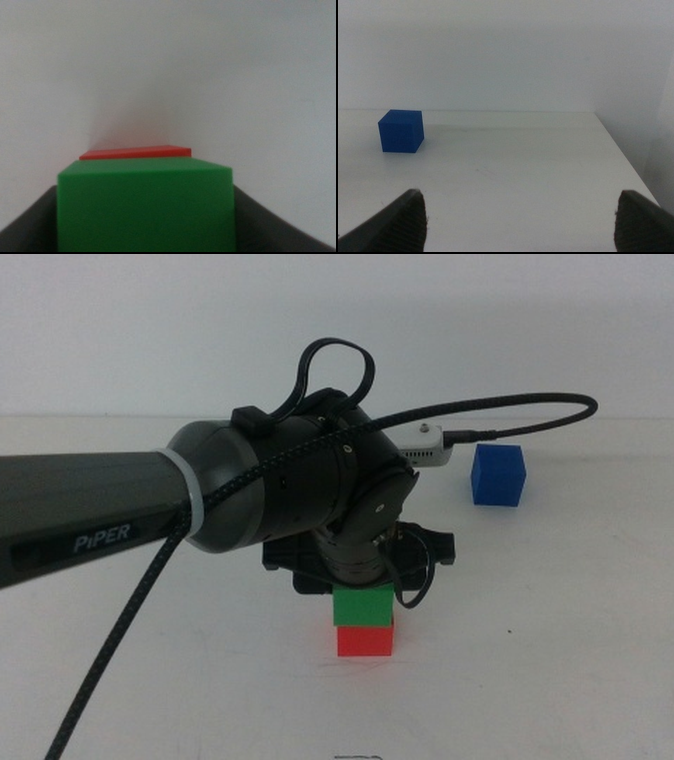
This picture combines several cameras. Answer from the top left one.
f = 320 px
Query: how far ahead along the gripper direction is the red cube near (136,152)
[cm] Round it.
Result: 6 centimetres
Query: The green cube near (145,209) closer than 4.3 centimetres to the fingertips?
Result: yes
